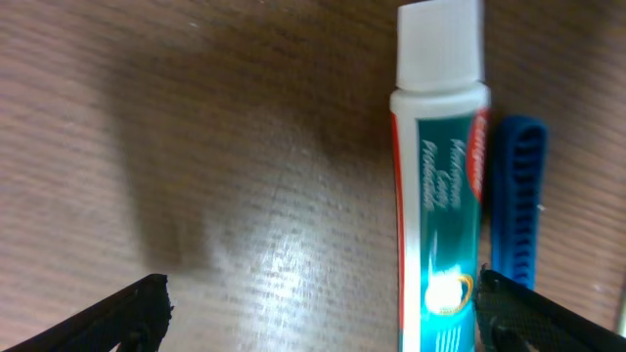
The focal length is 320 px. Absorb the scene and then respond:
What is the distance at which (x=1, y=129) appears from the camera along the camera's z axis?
8.5cm

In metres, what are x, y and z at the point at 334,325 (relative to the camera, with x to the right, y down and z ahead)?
(0.007, 0.055, 0.117)

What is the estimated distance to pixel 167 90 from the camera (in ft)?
0.27

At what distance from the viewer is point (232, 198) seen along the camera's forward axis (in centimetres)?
9.6

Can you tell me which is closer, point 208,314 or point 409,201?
point 409,201

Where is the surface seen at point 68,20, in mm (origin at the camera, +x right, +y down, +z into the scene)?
(-60, -38, 76)

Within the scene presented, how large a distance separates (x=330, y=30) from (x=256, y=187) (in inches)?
1.88

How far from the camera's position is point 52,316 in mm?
109

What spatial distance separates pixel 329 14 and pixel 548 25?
5.8cm

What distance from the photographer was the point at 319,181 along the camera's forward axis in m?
0.10

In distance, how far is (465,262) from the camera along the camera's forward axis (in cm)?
8.5

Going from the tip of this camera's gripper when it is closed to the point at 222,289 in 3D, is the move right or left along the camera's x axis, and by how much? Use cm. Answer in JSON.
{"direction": "left", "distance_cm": 3.1}

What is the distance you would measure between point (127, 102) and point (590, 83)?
128 millimetres

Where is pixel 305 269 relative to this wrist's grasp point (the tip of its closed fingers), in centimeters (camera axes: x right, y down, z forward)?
(-0.2, -0.3, 1.2)

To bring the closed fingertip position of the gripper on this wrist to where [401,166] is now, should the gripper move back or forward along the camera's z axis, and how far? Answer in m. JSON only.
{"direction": "back", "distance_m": 0.017}

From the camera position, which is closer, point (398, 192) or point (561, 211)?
point (398, 192)

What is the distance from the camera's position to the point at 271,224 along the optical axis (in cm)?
10.0

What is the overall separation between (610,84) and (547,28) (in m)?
0.03

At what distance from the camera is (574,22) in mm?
82

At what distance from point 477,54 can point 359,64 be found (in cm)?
2.8

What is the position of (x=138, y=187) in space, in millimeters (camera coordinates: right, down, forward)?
(-52, 3, 93)

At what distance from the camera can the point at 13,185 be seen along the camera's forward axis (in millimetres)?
91

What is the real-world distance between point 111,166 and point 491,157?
110mm

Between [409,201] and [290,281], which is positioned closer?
[409,201]

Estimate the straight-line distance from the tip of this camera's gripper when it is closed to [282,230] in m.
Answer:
0.02
